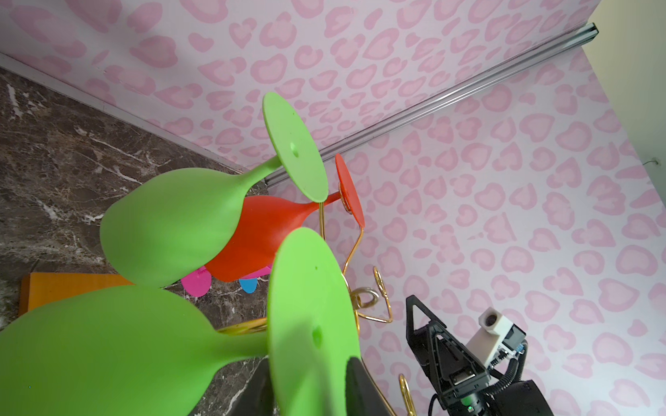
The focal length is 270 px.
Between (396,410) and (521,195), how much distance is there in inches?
26.16

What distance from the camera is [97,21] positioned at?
1.093 ft

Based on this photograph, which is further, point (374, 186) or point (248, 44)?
point (374, 186)

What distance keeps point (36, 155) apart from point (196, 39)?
0.262 metres

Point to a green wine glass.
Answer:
[91,361]

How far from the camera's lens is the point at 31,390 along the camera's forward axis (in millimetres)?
94

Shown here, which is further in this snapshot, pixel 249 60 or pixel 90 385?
pixel 249 60

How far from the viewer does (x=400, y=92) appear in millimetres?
755

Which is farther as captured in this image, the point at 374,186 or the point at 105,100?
the point at 374,186

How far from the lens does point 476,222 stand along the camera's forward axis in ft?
2.612

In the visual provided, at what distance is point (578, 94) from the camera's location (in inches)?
30.11

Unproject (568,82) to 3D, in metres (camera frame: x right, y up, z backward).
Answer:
(0.603, 0.301, -0.772)

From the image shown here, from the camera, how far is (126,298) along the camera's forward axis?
0.119 metres

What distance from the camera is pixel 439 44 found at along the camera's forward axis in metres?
0.639

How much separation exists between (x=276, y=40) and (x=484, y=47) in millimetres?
525

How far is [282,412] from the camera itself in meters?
0.062

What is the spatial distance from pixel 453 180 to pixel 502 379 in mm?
524

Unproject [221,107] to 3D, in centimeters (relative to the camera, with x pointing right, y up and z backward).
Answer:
(-23.8, 19.9, -55.8)
